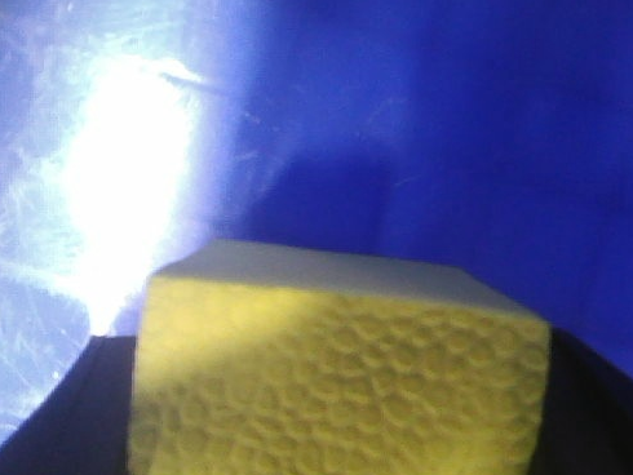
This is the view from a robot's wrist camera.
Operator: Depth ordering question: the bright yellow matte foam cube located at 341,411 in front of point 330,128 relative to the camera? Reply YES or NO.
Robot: YES.
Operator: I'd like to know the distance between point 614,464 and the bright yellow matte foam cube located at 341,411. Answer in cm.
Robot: ~3.4 cm.
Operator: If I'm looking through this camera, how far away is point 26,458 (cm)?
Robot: ~7.4 cm.
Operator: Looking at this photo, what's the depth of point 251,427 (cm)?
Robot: ~8.5 cm.
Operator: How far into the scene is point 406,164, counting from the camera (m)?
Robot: ~0.143 m.
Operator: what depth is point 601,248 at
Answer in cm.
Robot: ~14.8 cm.
